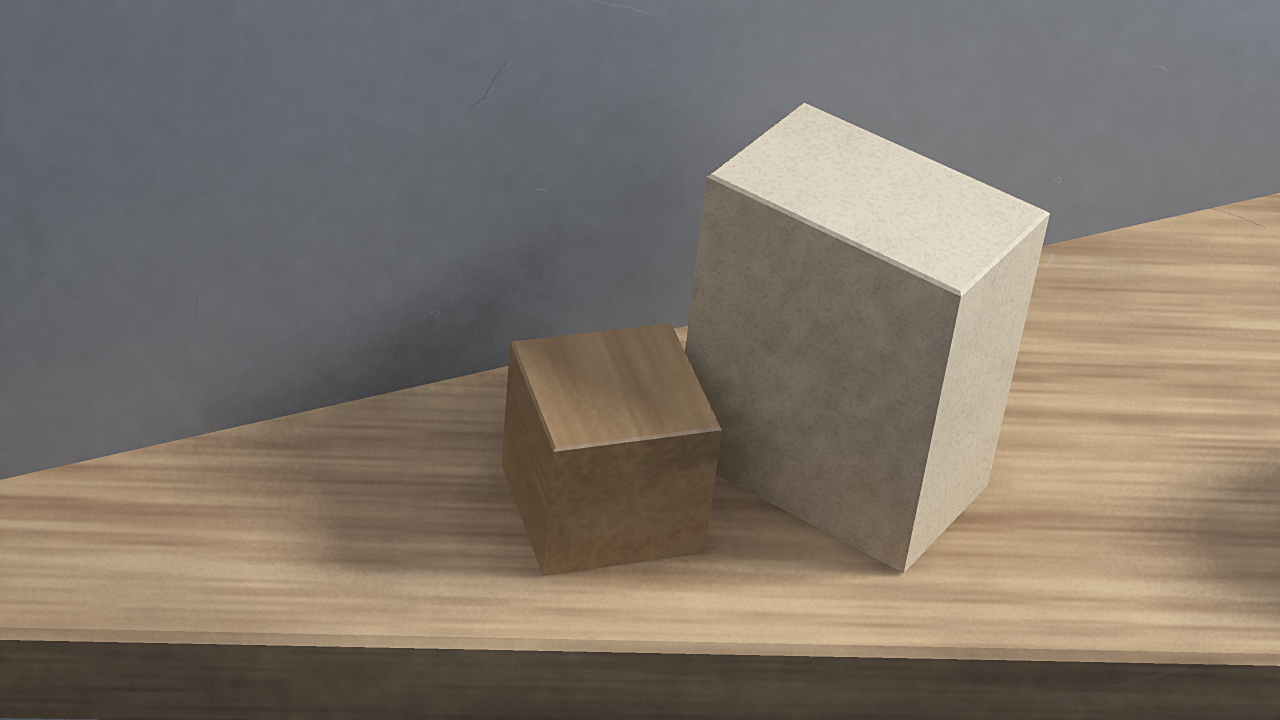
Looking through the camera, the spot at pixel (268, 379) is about 0.641 metres away.
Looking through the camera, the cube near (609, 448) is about 0.593 metres away.
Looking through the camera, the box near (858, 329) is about 0.594 metres away.
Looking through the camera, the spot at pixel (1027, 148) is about 0.709 metres away.
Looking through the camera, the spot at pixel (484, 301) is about 0.657 metres away.
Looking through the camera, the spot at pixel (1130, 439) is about 0.673 metres away.
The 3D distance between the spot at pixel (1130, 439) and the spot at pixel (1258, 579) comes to 0.056 metres.
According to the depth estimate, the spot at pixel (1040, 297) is 0.718 metres from the camera.
